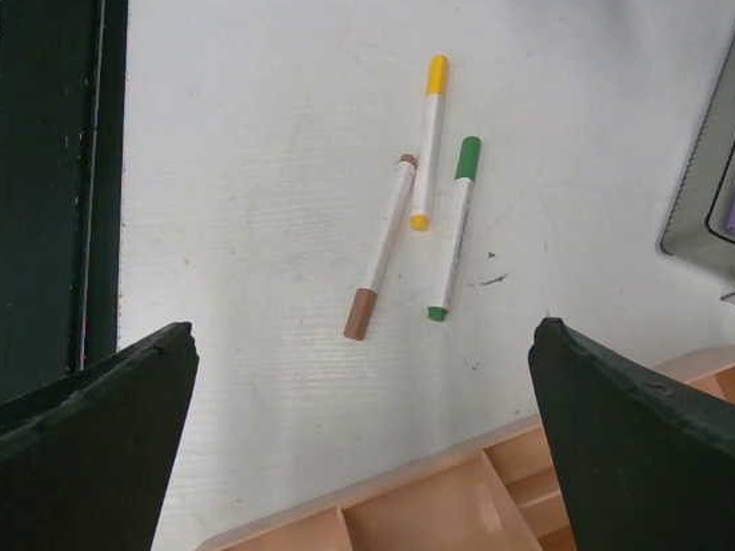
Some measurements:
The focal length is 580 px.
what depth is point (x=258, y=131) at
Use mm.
About 379 millimetres

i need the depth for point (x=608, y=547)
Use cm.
About 10.4 centimetres

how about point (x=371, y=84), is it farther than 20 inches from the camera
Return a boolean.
False

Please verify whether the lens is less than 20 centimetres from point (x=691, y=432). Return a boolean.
True

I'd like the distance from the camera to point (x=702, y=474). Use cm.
About 7.5 centimetres

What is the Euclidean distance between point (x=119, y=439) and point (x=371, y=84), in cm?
About 33.2 centimetres

